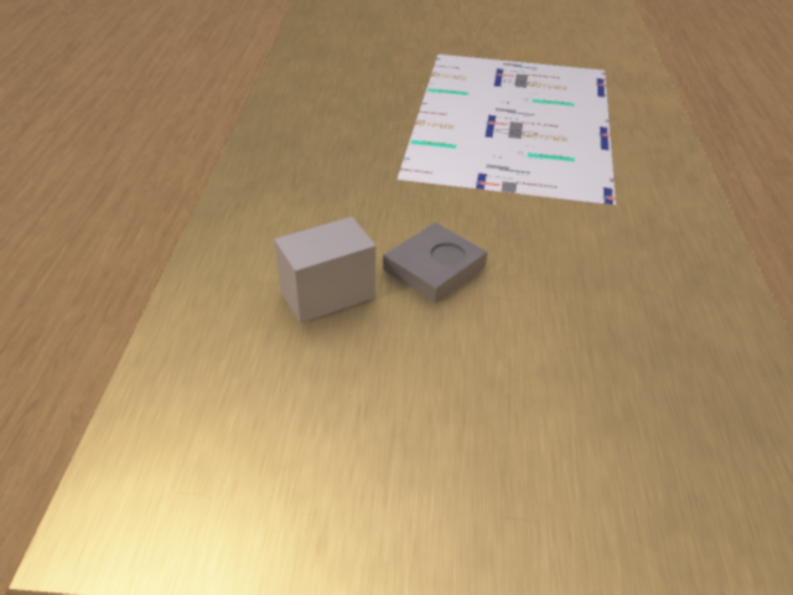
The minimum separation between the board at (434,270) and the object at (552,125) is 8.4 centimeters.
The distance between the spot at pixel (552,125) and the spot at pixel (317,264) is 38.6 centimeters.
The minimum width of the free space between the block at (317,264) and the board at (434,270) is 2.1 centimeters.
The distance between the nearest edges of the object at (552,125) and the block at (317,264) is 14.1 centimeters.
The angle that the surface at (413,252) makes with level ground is 0 deg.
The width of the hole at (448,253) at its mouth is 2.9 centimeters.
